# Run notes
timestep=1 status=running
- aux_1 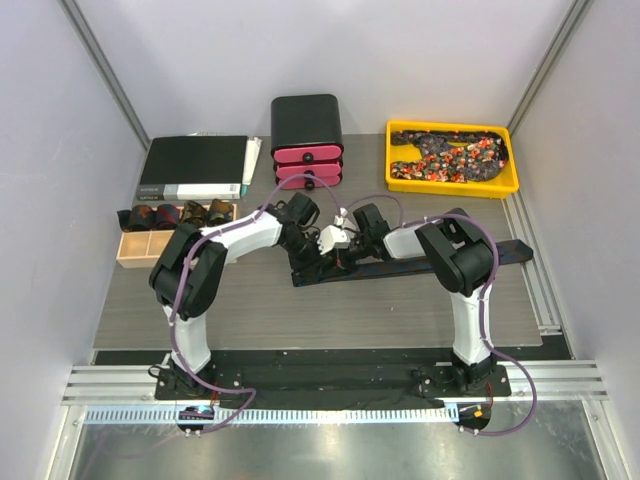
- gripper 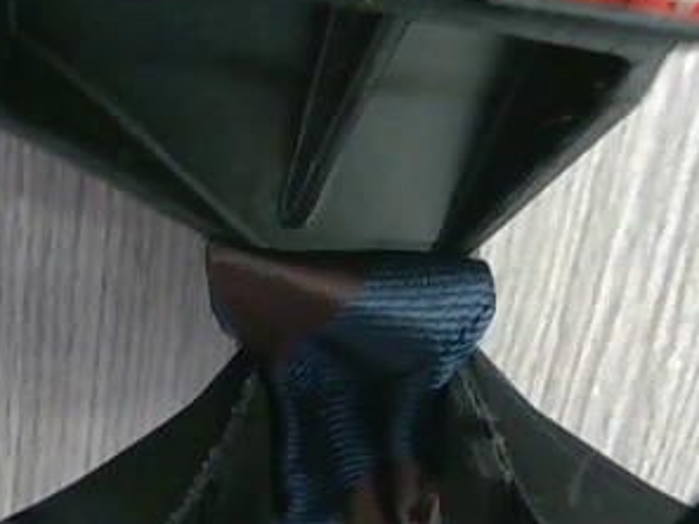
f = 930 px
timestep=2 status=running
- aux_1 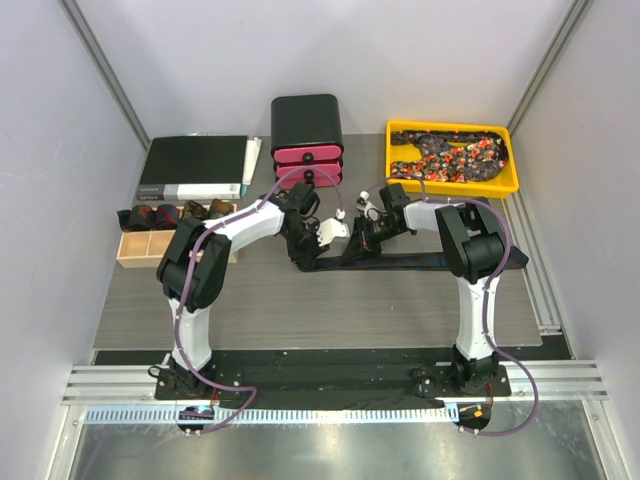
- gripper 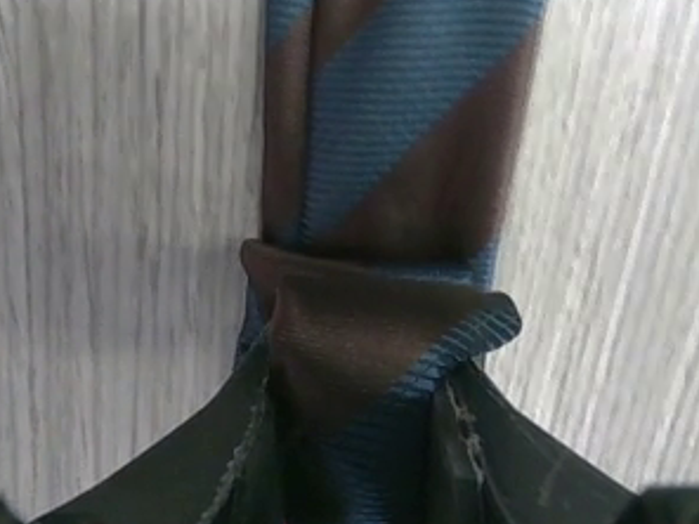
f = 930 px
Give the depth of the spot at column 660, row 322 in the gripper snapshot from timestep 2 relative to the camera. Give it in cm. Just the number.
16.3

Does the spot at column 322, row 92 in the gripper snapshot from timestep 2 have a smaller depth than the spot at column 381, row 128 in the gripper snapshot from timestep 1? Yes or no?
No.

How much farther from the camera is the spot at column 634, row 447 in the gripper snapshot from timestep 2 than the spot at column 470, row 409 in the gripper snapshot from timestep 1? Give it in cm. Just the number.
6.8

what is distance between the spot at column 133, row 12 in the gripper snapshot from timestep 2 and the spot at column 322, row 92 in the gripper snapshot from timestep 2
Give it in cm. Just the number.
3.0

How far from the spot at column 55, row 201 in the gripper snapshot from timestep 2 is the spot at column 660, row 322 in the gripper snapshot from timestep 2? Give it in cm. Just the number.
10.5

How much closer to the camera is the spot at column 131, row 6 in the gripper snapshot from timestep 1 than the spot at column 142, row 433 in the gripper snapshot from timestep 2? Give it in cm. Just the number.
8.1

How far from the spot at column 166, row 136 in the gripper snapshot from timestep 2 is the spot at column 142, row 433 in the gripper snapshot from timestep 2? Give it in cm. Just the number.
5.6

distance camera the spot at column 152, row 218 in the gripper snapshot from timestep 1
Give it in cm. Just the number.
14.7

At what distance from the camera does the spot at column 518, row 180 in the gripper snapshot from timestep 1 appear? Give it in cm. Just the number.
9.9

